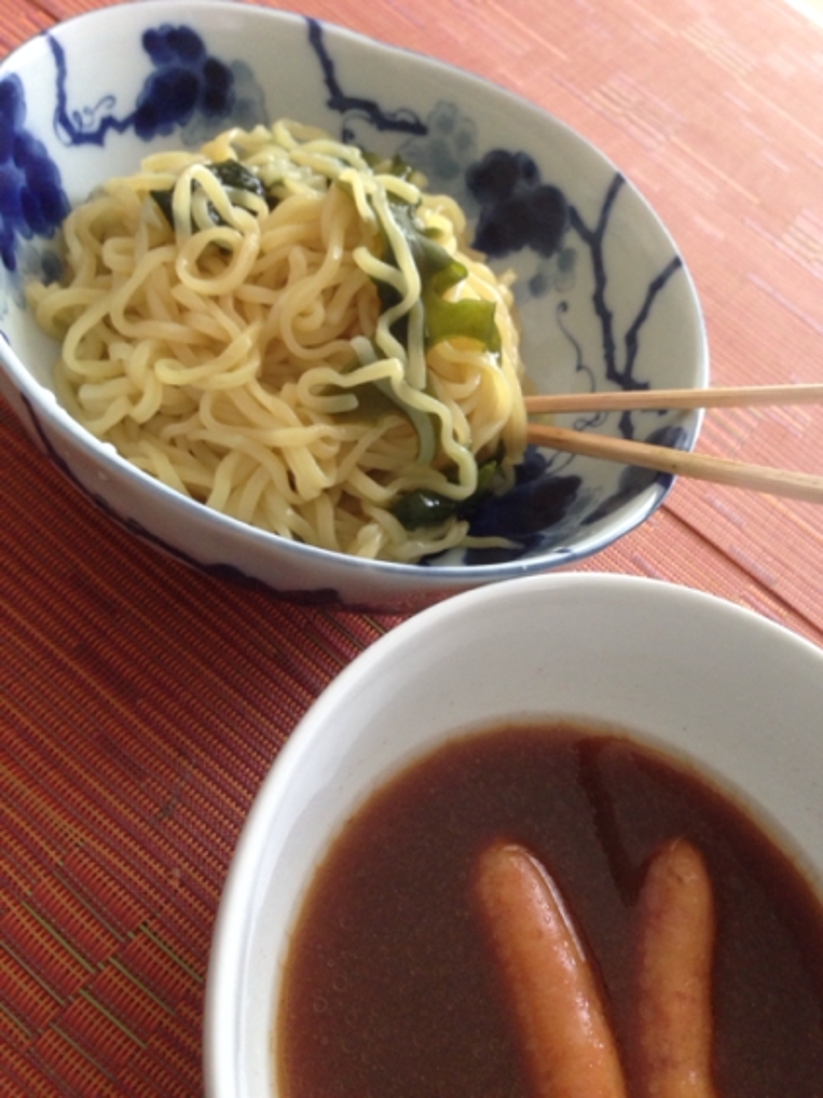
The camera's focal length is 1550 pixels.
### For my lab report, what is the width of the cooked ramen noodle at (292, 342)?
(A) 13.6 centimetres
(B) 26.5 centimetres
A

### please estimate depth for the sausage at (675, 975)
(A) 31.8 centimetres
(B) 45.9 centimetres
A

